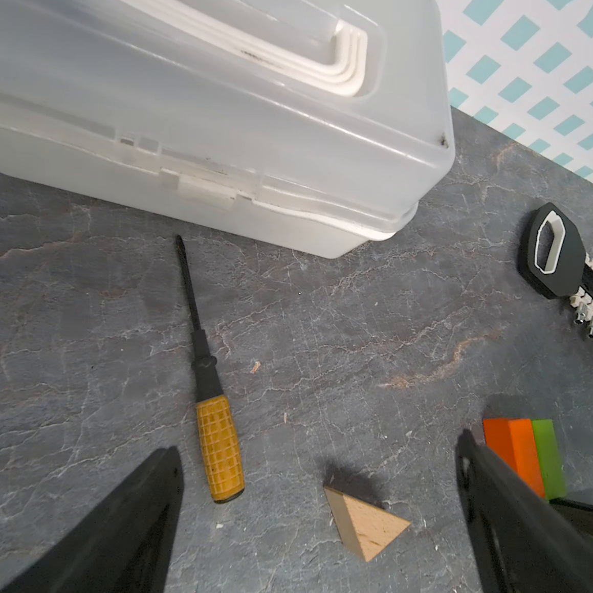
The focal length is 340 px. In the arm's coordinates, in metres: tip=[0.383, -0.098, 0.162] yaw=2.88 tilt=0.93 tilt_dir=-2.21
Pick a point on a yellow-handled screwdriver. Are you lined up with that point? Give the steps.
Yellow-handled screwdriver: pixel (219, 447)
Spot straight below the gripper: (218, 444)
Offset right in the picture ~ 0.001 m
Offset up in the picture ~ -0.002 m
Picture right, in the arm's axes = (cos(yaw), sin(yaw)) = (cos(2.88), sin(2.88)) = (-0.966, 0.259)
Picture up, in the arm's axes = (-sin(yaw), cos(yaw)) = (-0.259, -0.966)
Move = offset right * picture right + offset up * picture up = 0.001 * (-0.966, 0.259) + (-0.002) * (-0.259, -0.966) = (0.000, 0.002) m
Goal = tip + move = (0.383, -0.098) + (0.000, 0.002) = (0.383, -0.096) m
Length of the move = sqrt(0.000**2 + 0.002**2) = 0.002 m
Lined up (within 0.02 m)? 0.002 < 0.02, so yes
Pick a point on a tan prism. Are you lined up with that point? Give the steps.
Tan prism: pixel (365, 520)
Spot straight below the gripper: (218, 444)
Offset right in the picture ~ 0.096 m
Offset up in the picture ~ -0.045 m
Picture right, in the arm's axes = (cos(yaw), sin(yaw)) = (cos(2.88), sin(2.88)) = (-0.966, 0.259)
Picture up, in the arm's axes = (-sin(yaw), cos(yaw)) = (-0.259, -0.966)
Move = offset right * picture right + offset up * picture up = 0.096 * (-0.966, 0.259) + (-0.045) * (-0.259, -0.966) = (-0.081, 0.068) m
Goal = tip + move = (0.383, -0.098) + (-0.081, 0.068) = (0.302, -0.030) m
Length of the move = sqrt((-0.081)**2 + 0.068**2) = 0.106 m
Lined up (within 0.02 m)? 0.106 >= 0.02, so no
